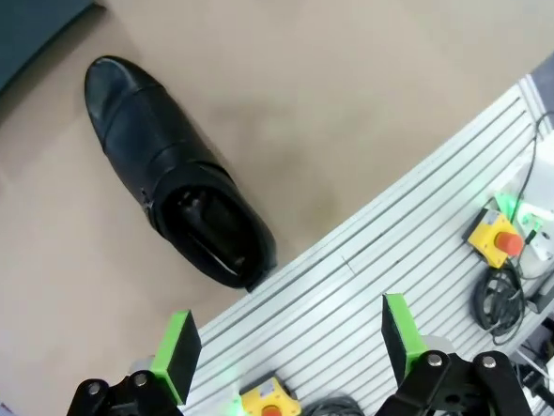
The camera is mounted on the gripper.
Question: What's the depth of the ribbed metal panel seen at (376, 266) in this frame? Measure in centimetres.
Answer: Roughly 54.7 cm from the viewpoint.

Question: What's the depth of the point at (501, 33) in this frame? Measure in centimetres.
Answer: Roughly 35.9 cm from the viewpoint.

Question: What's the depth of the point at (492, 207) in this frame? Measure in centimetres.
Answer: Roughly 55.6 cm from the viewpoint.

